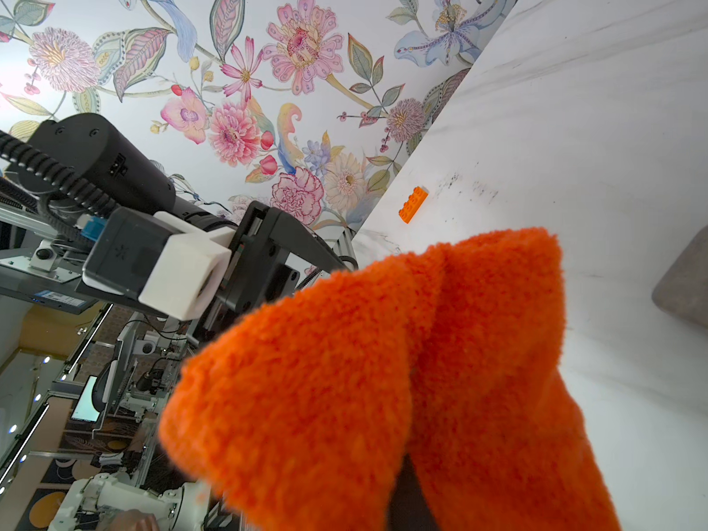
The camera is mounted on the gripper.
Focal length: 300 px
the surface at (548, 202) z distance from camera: 34.4cm
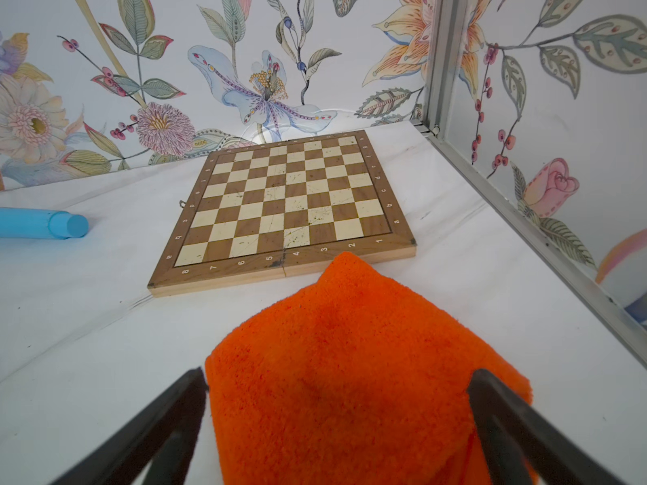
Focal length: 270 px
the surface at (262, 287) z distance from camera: 24.7cm
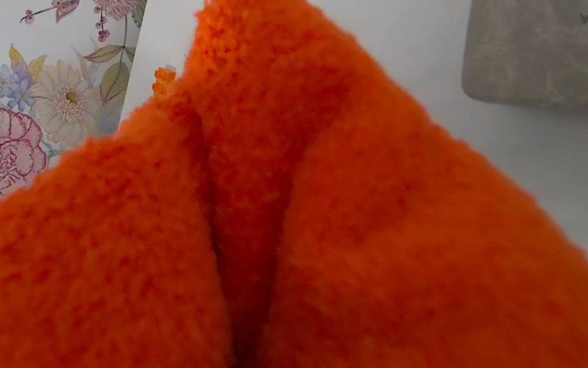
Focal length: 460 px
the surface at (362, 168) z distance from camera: 7.7cm
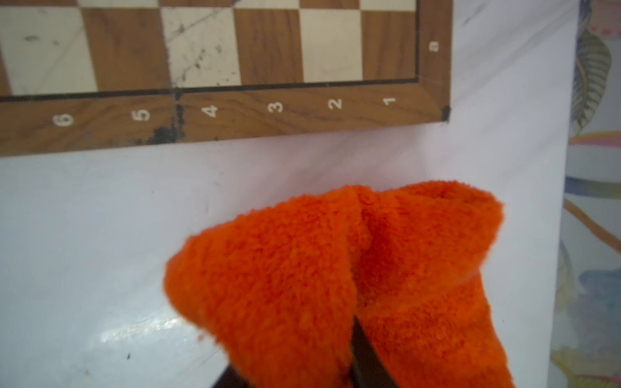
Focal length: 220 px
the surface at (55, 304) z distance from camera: 9.9cm
